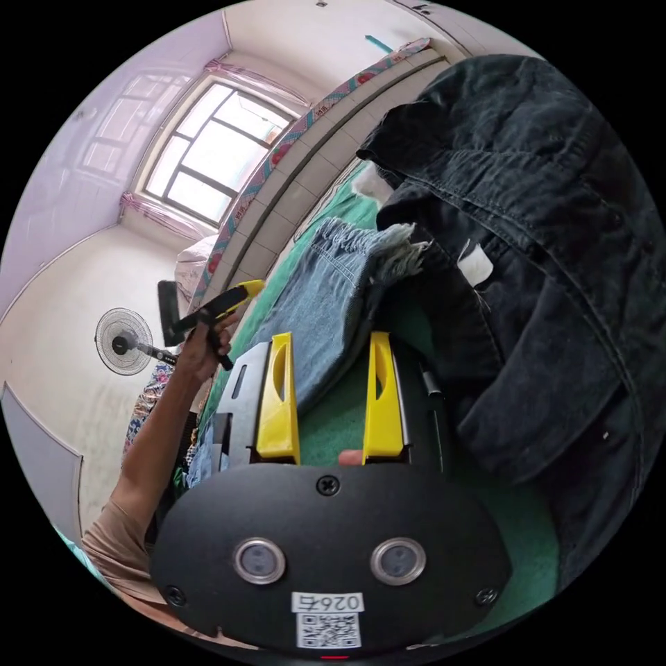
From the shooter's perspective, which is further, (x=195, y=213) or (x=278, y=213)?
(x=195, y=213)

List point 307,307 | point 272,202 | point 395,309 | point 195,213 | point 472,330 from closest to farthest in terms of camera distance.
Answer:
point 472,330 < point 395,309 < point 307,307 < point 272,202 < point 195,213

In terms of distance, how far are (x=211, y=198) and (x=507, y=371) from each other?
5.284 meters

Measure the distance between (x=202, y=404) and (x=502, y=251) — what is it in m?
1.939

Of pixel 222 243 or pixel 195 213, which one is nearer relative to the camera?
pixel 222 243

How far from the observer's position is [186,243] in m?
3.353

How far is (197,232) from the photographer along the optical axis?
10.785 feet

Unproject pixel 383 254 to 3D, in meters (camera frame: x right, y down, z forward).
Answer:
(0.049, -0.083, 0.185)

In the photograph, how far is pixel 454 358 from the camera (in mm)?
149

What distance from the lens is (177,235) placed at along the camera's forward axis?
318.2 centimetres

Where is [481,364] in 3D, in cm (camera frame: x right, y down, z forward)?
(11.4, 2.1, 12.7)

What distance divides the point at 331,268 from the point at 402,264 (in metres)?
0.188

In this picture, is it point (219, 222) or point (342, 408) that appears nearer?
point (342, 408)

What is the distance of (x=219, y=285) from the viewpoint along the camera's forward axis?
1758 mm

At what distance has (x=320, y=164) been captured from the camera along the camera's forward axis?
127.9 centimetres

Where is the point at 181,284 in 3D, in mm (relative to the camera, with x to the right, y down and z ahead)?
(-2845, -967, 2873)

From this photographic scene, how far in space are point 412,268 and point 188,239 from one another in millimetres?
5069

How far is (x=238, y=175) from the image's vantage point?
3076 millimetres

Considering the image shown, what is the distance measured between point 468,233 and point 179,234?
5224mm

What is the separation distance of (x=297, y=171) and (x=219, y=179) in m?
3.501

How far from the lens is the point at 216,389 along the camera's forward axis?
43.26 inches

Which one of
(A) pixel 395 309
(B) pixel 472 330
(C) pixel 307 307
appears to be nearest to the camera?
(B) pixel 472 330

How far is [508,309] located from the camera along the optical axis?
11.0 centimetres
